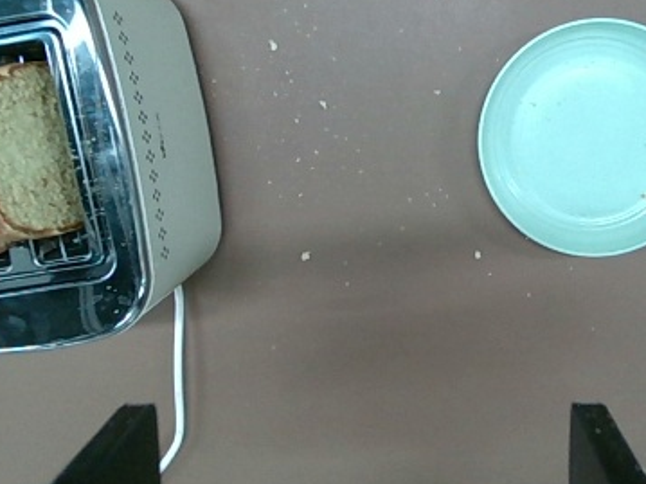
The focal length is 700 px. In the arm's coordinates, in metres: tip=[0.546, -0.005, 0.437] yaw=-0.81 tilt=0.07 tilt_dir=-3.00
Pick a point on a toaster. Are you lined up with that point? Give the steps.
Toaster: at (164, 150)
Spot straight below the gripper: (419, 154)
Gap right in the image ~ -0.175 m
Gap up in the image ~ 0.022 m
Image right, in the arm's axes = (cos(yaw), sin(yaw)) = (cos(-0.81), sin(-0.81)) = (0.689, -0.724)
Image up, in the arm's axes = (-sin(yaw), cos(yaw)) = (0.724, 0.689)
Move = gap right * image right + gap up * image up = -0.175 * (0.689, -0.724) + 0.022 * (0.724, 0.689) = (-0.105, 0.142) m
Target = tip + move = (0.546, -0.005) + (-0.105, 0.142) = (0.441, 0.137) m
Length of the move = sqrt((-0.105)**2 + 0.142**2) = 0.177 m
Lined up (within 0.02 m)? 0.177 >= 0.02, so no
